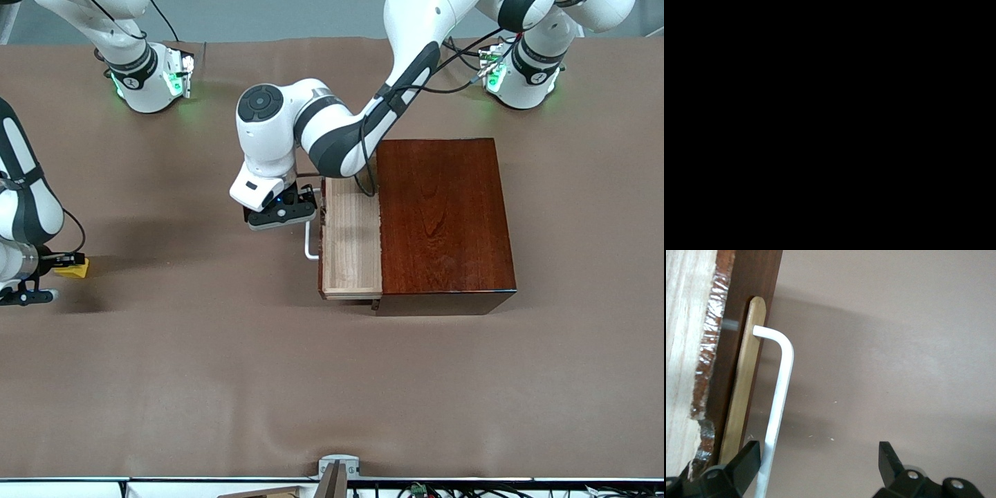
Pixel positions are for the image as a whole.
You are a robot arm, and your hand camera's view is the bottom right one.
For the next grasp on the white handle located at column 777, row 405, shift left or shift right? Answer in a sentence.
For the white handle located at column 777, row 405, it's left.
What depth would a depth sensor at the camera report for the white handle located at column 777, row 405? Answer in a sentence.
I'd say 5.7 inches.
